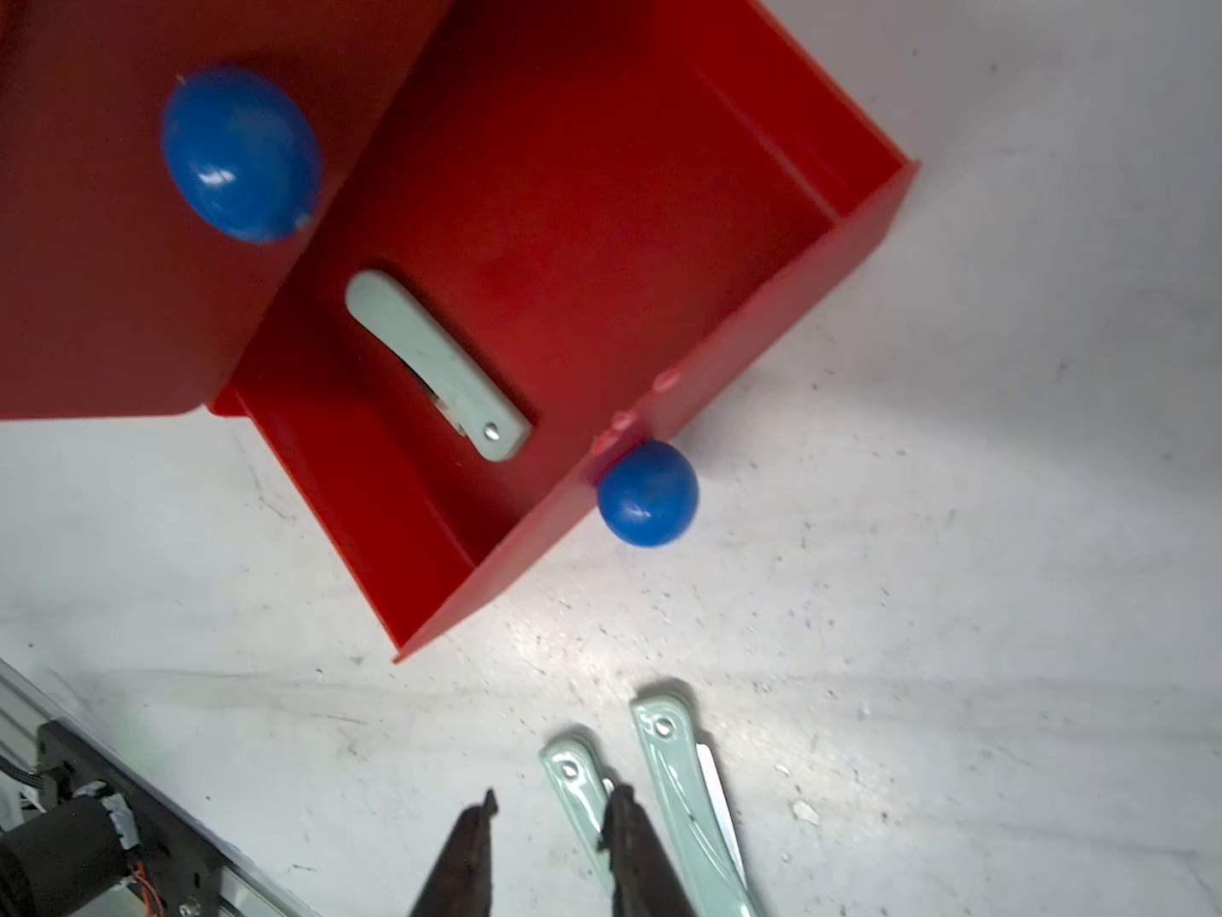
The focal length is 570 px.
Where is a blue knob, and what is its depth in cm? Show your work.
Location: (241, 143)
Edges: (178, 187), (308, 122)
Span in pixels = √((308 − 178)² + (187 − 122)²) = 145 px
Actual span ≈ 2.9 cm
Depth = focal length × actual span / span in pixels = 570 × 2.9 / 145 = 11.4 cm
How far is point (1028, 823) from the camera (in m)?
0.173
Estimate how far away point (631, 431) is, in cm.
14.9
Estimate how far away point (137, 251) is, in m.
0.135
